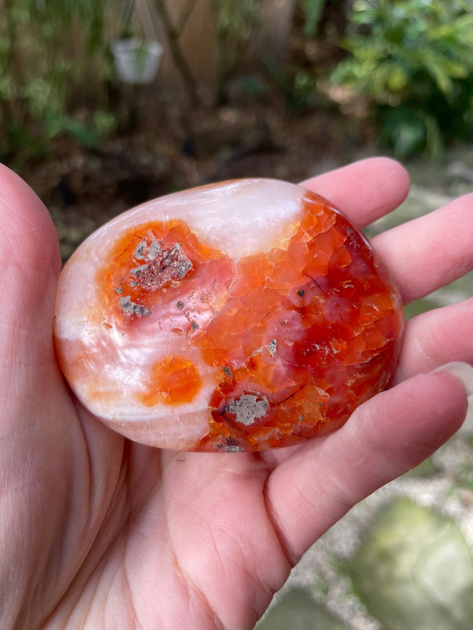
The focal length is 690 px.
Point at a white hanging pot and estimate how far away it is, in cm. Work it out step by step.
Position in the image: (137, 60)
Edge pixels: (111, 49), (157, 69)
Size in the image = √((157 − 111)² + (69 − 49)²) = 50 px
Physical size ≈ 18.0 cm
Depth = focal length × physical size ÷ size in the image = 690 × 18.0 ÷ 50 = 248.4 cm
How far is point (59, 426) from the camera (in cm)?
118.2
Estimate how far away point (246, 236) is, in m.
1.21
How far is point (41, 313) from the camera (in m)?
1.19
